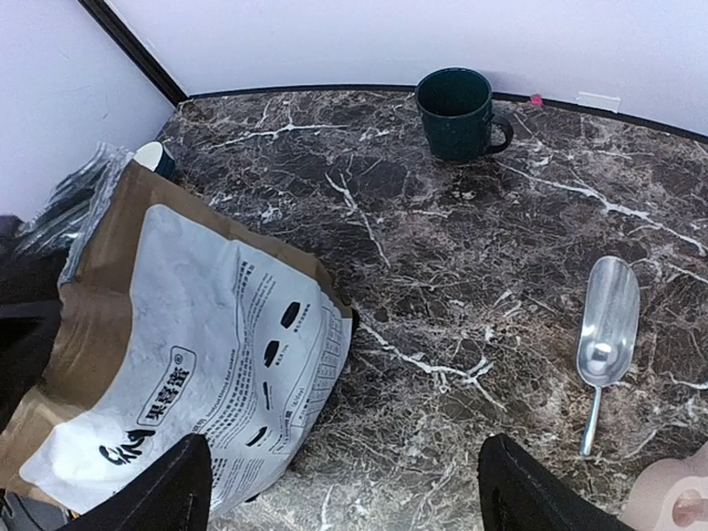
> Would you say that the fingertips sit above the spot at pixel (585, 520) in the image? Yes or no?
Yes
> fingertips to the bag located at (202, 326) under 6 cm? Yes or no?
No
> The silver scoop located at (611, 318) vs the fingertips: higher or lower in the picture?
Higher
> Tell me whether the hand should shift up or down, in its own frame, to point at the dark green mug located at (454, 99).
Up
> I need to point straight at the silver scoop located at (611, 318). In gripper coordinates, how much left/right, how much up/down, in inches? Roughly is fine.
Right: 9 in, then down: 3 in
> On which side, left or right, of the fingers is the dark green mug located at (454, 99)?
Right
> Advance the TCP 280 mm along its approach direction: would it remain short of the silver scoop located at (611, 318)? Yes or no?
No
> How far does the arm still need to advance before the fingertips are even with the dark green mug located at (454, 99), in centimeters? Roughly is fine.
41 cm
